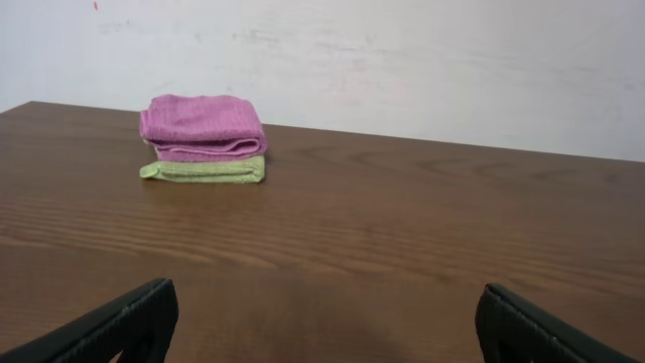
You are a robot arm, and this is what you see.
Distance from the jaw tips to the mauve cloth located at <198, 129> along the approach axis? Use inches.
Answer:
13.2 inches
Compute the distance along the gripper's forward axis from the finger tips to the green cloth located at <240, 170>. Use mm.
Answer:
321 millimetres
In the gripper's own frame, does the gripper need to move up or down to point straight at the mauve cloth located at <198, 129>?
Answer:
down
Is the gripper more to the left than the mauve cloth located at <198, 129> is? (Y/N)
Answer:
N
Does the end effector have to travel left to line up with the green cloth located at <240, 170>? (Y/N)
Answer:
Y
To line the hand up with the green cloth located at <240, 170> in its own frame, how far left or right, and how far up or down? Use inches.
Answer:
left by 4.4 inches and down by 4.1 inches
